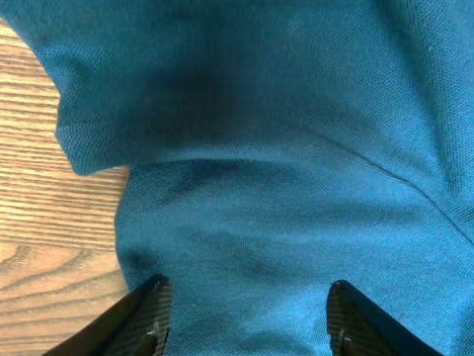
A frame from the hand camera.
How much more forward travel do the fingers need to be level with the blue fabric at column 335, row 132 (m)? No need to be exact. 0.06
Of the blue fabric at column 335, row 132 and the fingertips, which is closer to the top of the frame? the blue fabric at column 335, row 132
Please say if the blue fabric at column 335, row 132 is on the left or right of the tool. right
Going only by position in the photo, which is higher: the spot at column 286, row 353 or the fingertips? the fingertips
